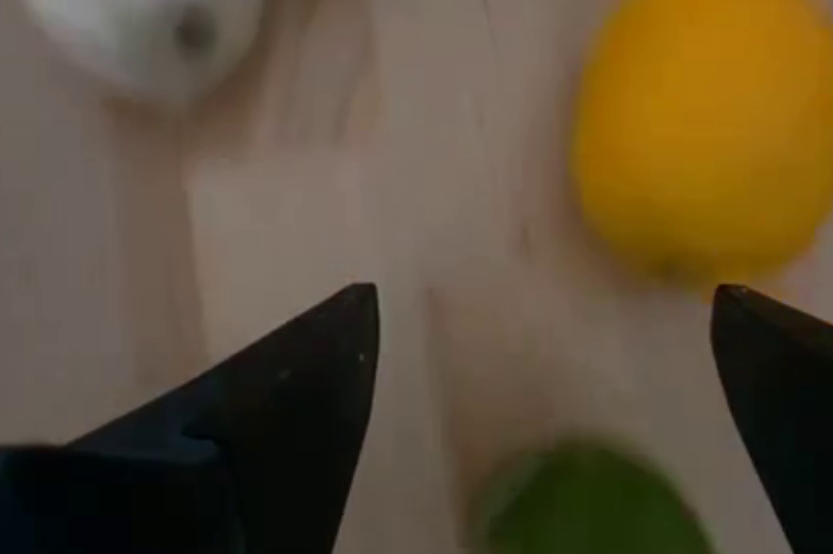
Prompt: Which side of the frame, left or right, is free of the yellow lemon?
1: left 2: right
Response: 1

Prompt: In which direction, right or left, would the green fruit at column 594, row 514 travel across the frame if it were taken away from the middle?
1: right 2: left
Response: 1

